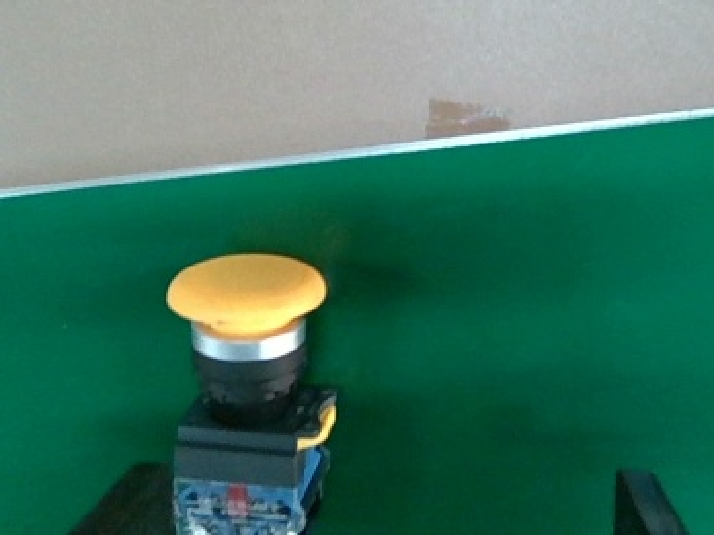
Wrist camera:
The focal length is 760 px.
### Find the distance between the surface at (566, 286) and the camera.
roughly 20.0cm

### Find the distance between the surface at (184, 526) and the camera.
roughly 19.4cm

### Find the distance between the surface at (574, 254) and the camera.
roughly 19.7cm

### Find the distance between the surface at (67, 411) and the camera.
roughly 23.1cm

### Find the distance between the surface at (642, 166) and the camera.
roughly 18.9cm

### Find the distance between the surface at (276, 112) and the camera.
roughly 27.5cm

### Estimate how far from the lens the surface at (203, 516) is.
roughly 19.3cm

